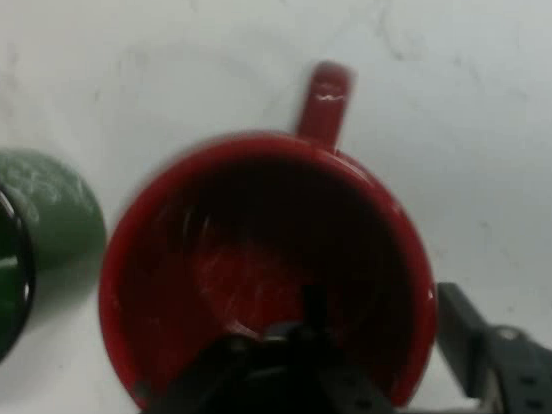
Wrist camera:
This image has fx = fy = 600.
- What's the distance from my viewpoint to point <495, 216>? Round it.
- 0.26 m
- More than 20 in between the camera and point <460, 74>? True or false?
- false
